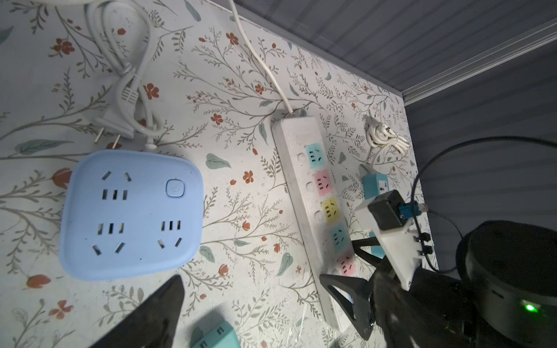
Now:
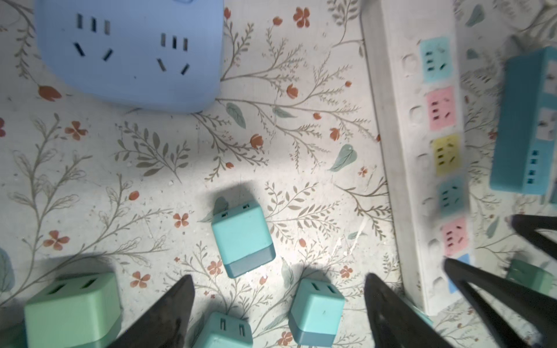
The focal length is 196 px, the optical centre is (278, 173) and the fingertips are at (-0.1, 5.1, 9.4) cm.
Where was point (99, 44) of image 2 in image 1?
[114, 241]
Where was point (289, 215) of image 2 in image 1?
[251, 323]
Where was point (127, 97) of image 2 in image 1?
[131, 275]
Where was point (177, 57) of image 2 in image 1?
[173, 235]
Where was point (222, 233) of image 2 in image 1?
out of view
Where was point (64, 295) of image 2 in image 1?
out of view
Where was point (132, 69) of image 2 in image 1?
[139, 253]
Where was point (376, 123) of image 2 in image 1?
[299, 229]
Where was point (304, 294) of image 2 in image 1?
out of view
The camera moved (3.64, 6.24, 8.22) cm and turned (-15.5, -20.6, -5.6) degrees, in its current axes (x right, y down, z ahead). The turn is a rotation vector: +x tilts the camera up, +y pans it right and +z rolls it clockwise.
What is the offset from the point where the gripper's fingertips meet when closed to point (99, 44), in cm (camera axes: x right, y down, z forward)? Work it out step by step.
Match in image 1: (114, 241)
Lens distortion: small, but non-square pixels can throw off triangulation
Depth ≈ 11.4 cm
Right of the camera ≈ -10.5 cm
Down from the camera ≈ -7.1 cm
Offset = (right, down, depth) - fingertips = (-10.5, -7.1, 11.4) - (-0.1, 5.1, 9.4) = (-10.4, -12.2, 2.0) cm
Between the fingers? no
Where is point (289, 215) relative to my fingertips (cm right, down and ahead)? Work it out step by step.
Match in image 1: (251, 323)
Lens distortion: small, but non-square pixels can throw off triangulation
Depth ≈ 18.8 cm
Right of the camera ≈ 1.0 cm
Down from the camera ≈ 3.8 cm
Offset = (right, down, depth) - fingertips = (1.0, 3.8, 18.8) - (-0.1, 5.1, 9.4) = (1.1, -1.3, 9.4) cm
Between the fingers? no
